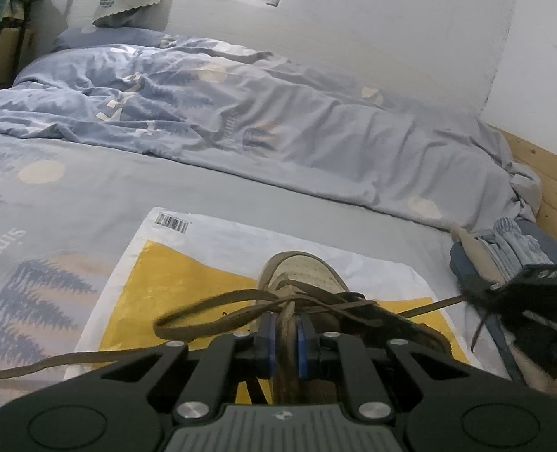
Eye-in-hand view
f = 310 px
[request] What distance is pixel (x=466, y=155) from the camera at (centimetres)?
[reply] 86.6 centimetres.
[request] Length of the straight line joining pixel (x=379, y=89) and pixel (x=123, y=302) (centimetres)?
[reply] 122.2 centimetres.
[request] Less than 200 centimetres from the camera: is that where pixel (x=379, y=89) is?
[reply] Yes.
